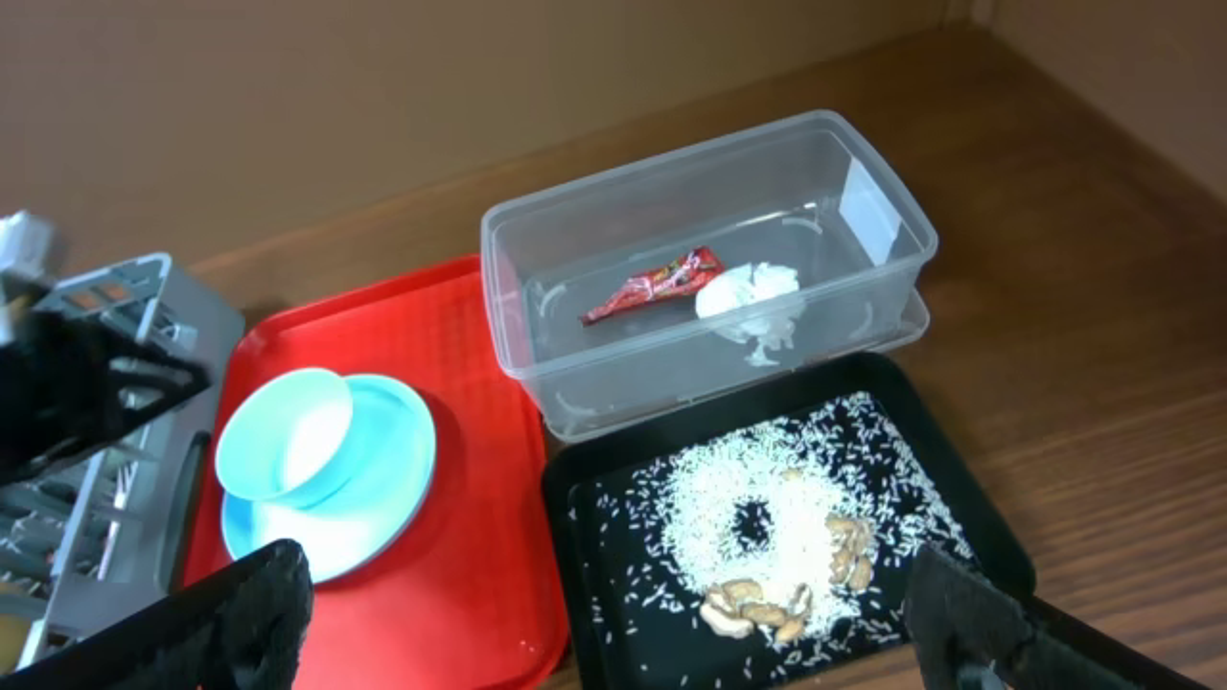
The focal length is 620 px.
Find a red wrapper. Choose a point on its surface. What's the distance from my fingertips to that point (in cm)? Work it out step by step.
Where the fingertips would meet: pixel (606, 572), depth ≈ 9.5 cm
Red wrapper: pixel (679, 278), depth ≈ 55.2 cm
Forward = object depth − fingertip depth = 55.2 − 9.5 = 45.7 cm
Right of the fingertips ≈ 6.4 cm
Down from the fingertips ≈ -9.2 cm
Straight-line distance = √(forward² + right² + down²) = √(45.7² + 6.4² + (-9.2)²) = 47.1 cm
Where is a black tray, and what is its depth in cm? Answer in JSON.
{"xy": [671, 644], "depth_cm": 39.7}
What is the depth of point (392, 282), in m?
0.631
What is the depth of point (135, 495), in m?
0.472
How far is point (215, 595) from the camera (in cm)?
7.3
